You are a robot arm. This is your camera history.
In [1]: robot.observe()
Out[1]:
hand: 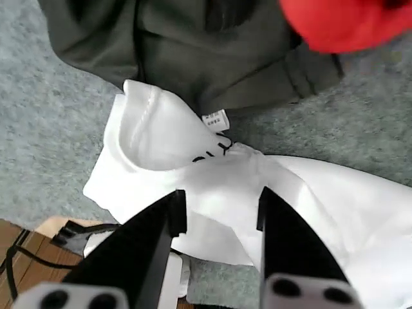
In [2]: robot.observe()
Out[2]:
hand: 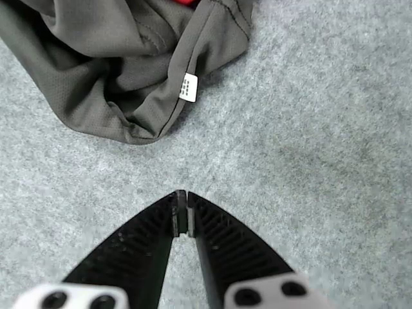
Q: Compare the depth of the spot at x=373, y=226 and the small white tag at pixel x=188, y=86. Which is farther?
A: the spot at x=373, y=226
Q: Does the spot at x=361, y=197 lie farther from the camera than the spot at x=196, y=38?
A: yes
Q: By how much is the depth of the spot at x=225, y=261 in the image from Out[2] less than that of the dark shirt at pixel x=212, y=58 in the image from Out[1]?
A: 65 millimeters
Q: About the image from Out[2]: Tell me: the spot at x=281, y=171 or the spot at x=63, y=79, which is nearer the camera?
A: the spot at x=63, y=79
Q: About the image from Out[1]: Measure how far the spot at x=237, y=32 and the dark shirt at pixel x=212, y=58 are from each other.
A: approximately 18 millimeters
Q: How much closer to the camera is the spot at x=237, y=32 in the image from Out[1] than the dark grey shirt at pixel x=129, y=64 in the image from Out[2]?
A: 44 millimeters
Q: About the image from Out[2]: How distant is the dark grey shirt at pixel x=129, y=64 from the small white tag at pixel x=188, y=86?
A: approximately 47 millimeters
